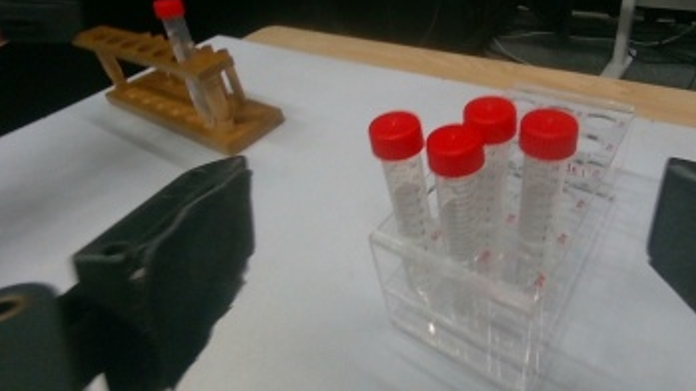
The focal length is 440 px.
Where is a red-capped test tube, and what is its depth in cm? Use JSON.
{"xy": [549, 130], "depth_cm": 15.3}
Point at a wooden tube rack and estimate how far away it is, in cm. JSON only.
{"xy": [152, 96], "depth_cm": 48.3}
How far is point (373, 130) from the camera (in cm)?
16.6
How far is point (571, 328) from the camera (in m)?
0.226
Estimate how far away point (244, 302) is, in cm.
26.3
